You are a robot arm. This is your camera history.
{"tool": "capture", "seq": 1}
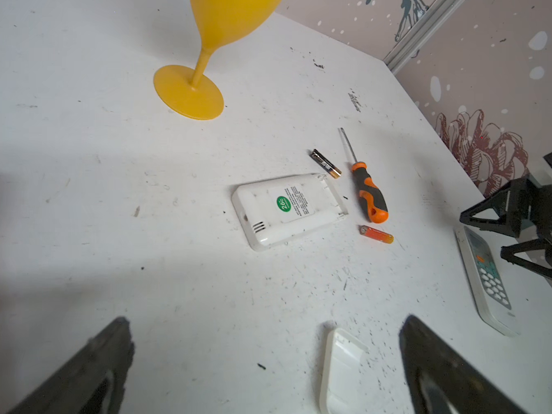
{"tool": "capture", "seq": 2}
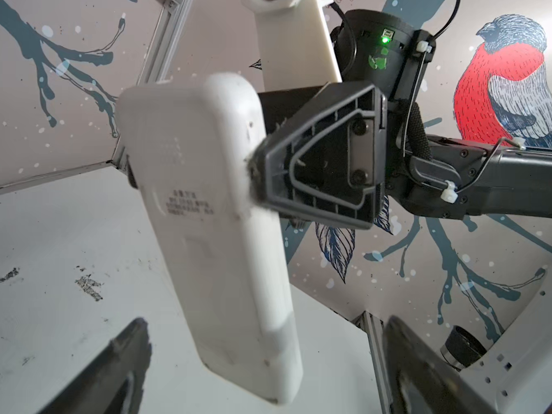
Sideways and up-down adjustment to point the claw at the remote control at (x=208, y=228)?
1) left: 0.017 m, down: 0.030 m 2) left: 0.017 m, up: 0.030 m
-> 2) left: 0.017 m, up: 0.030 m
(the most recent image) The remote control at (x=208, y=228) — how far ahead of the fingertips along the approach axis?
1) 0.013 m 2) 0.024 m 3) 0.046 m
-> 1) 0.013 m
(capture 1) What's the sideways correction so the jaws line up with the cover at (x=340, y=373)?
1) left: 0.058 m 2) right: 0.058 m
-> 2) right: 0.058 m
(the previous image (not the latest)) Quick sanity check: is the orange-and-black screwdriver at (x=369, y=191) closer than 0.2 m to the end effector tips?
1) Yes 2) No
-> 2) No
